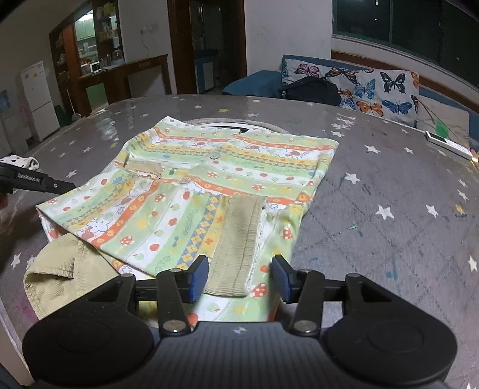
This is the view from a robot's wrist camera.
Operator: How much is the width of the tan garment at (236, 249)? Reply in plain English.
Robot: 3.4 centimetres or so.
